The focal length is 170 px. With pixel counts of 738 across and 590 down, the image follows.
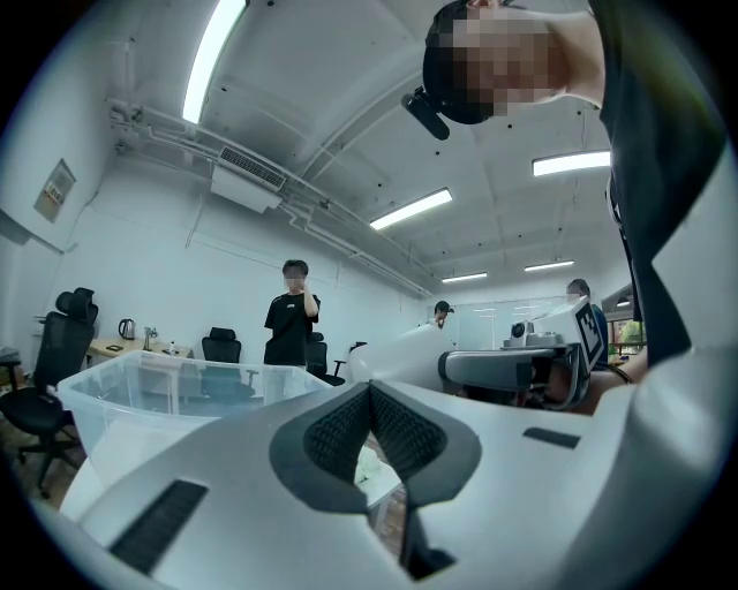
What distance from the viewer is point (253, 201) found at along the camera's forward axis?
80.25 inches

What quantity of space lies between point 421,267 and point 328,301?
3.140 metres

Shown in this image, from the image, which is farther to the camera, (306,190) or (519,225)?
(519,225)

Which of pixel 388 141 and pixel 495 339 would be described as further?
pixel 495 339

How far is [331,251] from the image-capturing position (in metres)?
3.570

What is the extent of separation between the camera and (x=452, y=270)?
5.420 meters

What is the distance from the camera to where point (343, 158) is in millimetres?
2194

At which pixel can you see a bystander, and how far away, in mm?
[293, 318], 1383 mm

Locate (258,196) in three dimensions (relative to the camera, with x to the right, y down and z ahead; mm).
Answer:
(-1507, -1347, 1961)

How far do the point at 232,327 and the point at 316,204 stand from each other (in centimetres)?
231.2

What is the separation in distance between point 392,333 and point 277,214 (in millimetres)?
3925

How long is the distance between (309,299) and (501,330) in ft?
17.146

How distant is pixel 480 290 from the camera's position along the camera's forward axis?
498.7 cm

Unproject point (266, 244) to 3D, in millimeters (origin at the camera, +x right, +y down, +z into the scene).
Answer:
(-1687, -825, 2577)

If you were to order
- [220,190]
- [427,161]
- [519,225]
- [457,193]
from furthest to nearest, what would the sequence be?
[519,225], [457,193], [427,161], [220,190]

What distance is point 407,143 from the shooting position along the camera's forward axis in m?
1.921

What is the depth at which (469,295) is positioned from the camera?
516.4 centimetres

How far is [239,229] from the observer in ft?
7.336

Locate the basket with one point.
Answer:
[149,386]
